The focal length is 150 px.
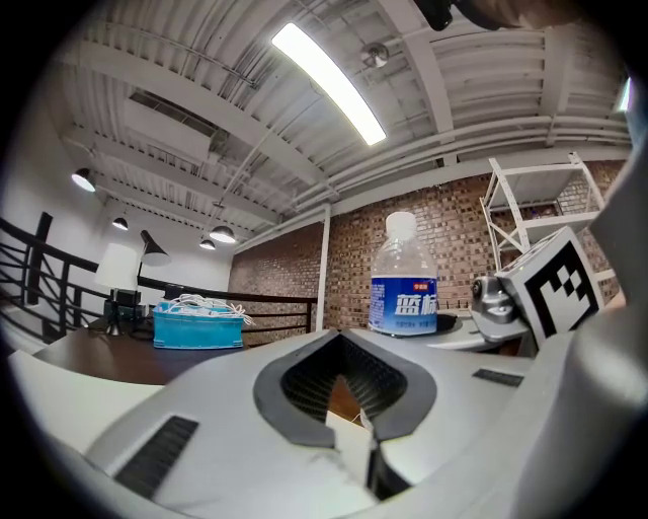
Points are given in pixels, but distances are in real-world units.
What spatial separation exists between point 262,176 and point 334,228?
146.4 centimetres

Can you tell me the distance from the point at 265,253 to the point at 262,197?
1380 millimetres

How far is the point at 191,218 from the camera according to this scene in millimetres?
3181

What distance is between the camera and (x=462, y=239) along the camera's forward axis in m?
1.268

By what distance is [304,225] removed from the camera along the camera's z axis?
113.88 inches

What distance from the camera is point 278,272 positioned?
3.051m

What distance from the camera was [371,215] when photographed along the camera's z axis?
2.026 m

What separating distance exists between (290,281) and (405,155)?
2676 mm

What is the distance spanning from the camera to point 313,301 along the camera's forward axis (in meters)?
2.052

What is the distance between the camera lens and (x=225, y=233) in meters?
2.295

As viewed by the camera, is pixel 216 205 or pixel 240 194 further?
pixel 240 194

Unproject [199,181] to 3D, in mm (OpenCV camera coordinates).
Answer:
(-2440, -1396, 2150)

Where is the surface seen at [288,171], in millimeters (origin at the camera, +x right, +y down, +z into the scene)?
(-691, -1363, 2209)

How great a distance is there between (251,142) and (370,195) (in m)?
1.686

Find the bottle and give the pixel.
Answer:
(404, 279)

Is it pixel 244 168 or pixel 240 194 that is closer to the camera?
pixel 244 168

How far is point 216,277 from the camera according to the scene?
4.176m

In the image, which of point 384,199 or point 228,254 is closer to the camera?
point 384,199
